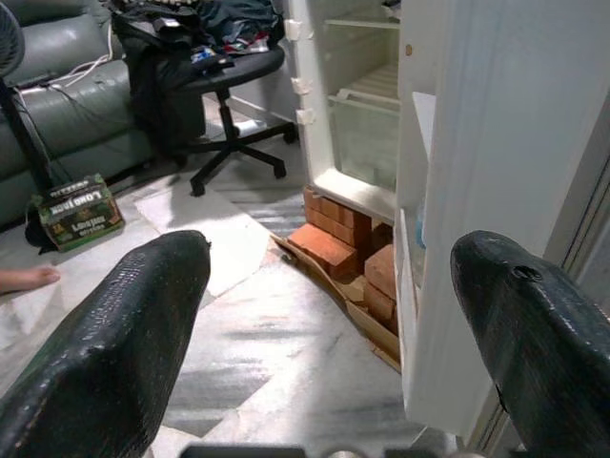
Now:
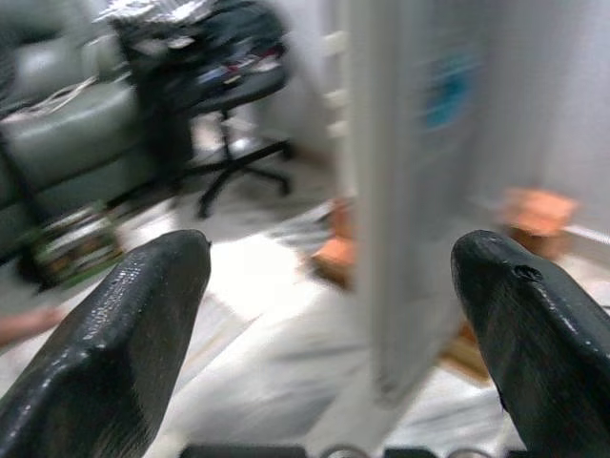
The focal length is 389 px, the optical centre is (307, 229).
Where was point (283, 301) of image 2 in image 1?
[250, 280]
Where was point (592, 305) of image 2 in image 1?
on the gripper
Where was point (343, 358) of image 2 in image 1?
[291, 340]
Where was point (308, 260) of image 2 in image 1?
[281, 243]
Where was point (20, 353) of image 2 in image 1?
[17, 305]
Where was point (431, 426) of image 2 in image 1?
[358, 416]
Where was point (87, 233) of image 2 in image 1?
[86, 201]
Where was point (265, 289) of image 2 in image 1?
[236, 268]
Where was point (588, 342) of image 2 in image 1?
on the gripper
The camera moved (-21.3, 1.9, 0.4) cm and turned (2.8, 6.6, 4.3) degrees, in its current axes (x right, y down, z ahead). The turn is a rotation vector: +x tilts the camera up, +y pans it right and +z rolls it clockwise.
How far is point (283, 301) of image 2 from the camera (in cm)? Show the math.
Same point in image 1: (250, 280)
Lens distortion: small
Without the rotation = (250, 280) rotated by (-2.8, -6.6, -4.3) degrees = (207, 307)
Shift in x = 207 - 283 = -76 px
Pixels from centre = 207 - 307 = -100 px
Depth = (focal length * move right - pixels from centre * move ahead) / shift = (389 * (-21.3) - (-100) * 0.4) / (-76) = (-8285.7 - (-40)) / (-76) = -8245.7 / (-76) = 108.5 cm
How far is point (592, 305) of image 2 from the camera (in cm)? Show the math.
Same point in image 1: it moves with the camera, so can't triangulate
Estimated depth: about 6.5 cm
